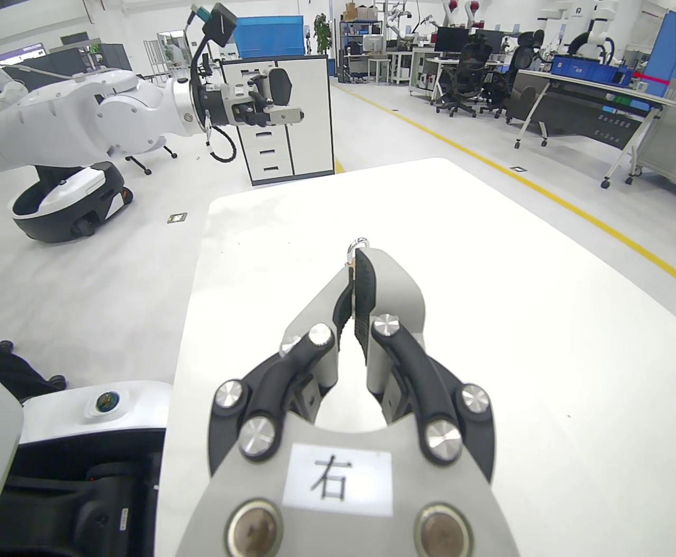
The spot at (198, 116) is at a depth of 0.355 metres.
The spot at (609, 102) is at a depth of 1.955 metres.
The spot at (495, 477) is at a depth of 0.184 metres.
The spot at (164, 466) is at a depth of 0.206 metres.
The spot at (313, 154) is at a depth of 2.081 metres.
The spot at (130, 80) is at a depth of 0.326 metres.
